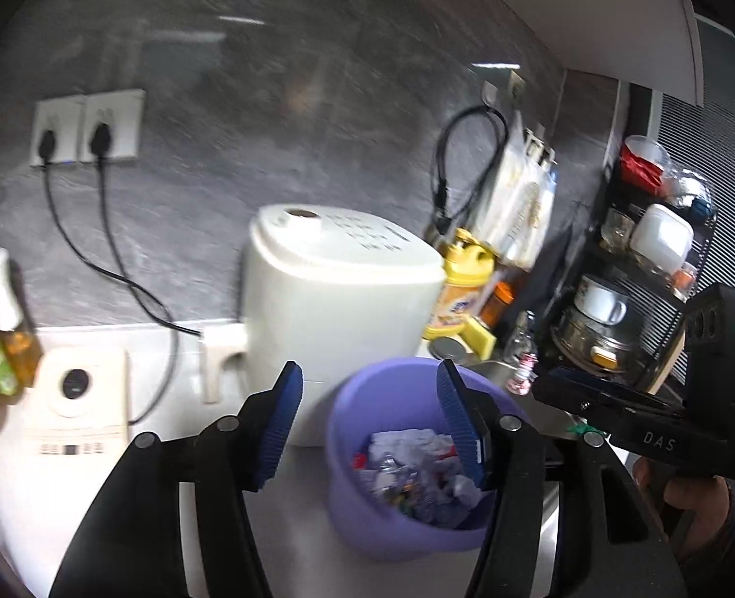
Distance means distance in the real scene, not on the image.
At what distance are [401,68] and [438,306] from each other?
447 millimetres

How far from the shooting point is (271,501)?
26.8cm

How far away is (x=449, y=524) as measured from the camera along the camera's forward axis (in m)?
0.223

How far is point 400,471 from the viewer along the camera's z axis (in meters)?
0.235

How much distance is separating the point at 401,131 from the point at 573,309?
1.838 ft

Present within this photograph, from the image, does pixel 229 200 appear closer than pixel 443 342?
Yes

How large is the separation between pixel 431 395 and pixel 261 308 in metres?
0.199

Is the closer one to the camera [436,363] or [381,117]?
[436,363]

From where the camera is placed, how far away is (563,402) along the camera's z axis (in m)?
0.147

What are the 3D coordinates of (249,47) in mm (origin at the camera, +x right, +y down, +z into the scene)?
(-147, -313, 252)

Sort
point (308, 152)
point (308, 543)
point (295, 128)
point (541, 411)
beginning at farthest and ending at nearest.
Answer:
1. point (541, 411)
2. point (308, 152)
3. point (295, 128)
4. point (308, 543)

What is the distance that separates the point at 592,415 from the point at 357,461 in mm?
211

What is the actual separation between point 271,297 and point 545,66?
799 mm

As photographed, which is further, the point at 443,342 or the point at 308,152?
the point at 443,342

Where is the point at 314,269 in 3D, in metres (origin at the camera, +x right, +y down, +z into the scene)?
(-0.042, -0.023, 0.232)

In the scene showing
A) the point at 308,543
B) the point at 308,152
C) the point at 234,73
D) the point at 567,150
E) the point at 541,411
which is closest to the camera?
the point at 308,543

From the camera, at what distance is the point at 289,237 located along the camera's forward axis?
0.834 feet

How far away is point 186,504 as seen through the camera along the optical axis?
22.5cm

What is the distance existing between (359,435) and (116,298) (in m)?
0.391

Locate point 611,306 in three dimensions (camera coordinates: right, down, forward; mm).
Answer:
(560, 21, 519)

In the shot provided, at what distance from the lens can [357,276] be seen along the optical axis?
9.54 inches

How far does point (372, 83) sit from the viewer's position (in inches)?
14.11

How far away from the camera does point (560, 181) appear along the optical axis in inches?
23.75
